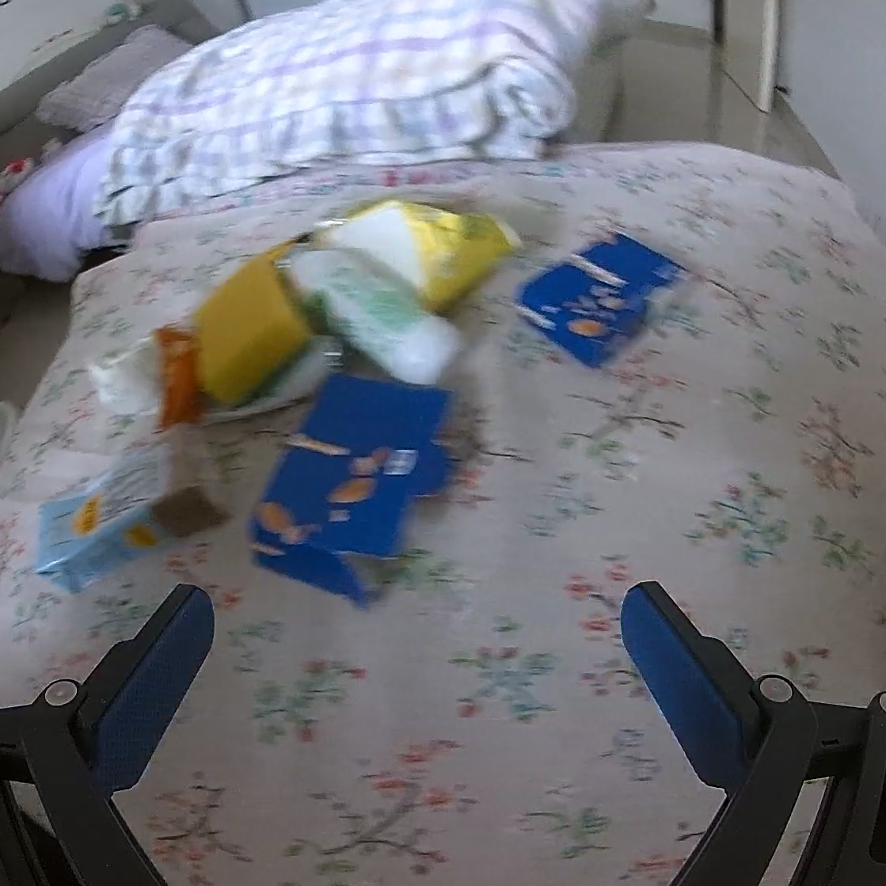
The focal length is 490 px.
how far apart the dark blue flattened box at (355, 478) and the white bottle at (386, 312)
Use a full sentence. The white bottle at (386, 312) lies at a distance from the dark blue flattened box at (355, 478) of about 87 millimetres.
Along the viewing direction, how far away is the dark blue flattened box at (355, 478)? Use a full sentence. From the viewpoint of this photo, the dark blue flattened box at (355, 478) is 214 millimetres away.
At what distance from the camera does the white bottle at (386, 312) appear? Use a full sentence. The white bottle at (386, 312) has a depth from the camera of 241 millimetres.
